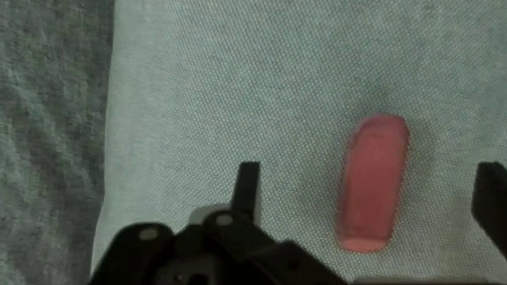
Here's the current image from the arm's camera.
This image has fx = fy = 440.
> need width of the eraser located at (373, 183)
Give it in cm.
To grasp the eraser located at (373, 183), the gripper must open about 2.4 centimetres.
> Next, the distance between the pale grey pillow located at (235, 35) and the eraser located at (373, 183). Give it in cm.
Measured point to point, the pale grey pillow located at (235, 35) and the eraser located at (373, 183) are 8.0 centimetres apart.
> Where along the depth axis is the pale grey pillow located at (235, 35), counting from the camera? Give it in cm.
In camera coordinates, the pale grey pillow located at (235, 35) has a depth of 17.5 centimetres.
